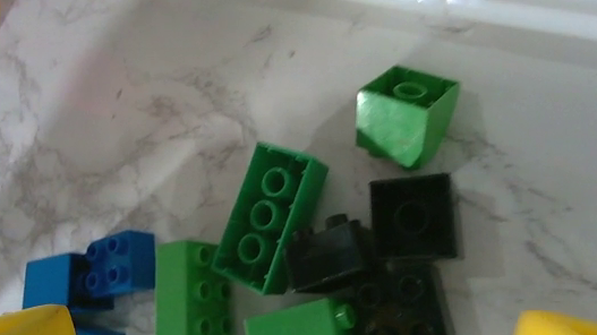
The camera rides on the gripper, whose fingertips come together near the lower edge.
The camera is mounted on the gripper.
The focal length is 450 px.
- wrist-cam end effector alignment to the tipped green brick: 44 mm right, 15 mm up.
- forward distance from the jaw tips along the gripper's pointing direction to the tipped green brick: 97 mm.
